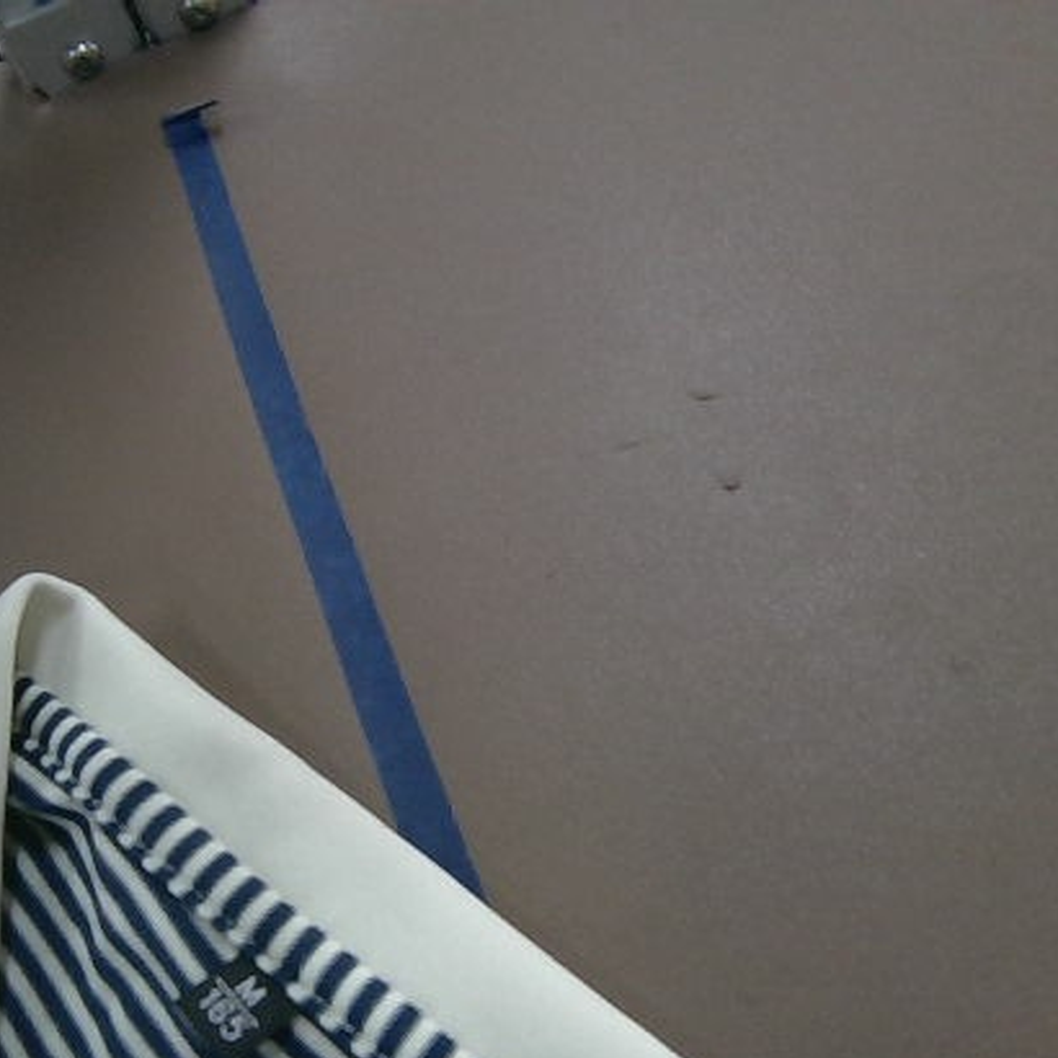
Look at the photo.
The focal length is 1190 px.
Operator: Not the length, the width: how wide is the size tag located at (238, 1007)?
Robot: ~1.4 centimeters
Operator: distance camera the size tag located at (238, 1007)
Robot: ~18.3 centimeters
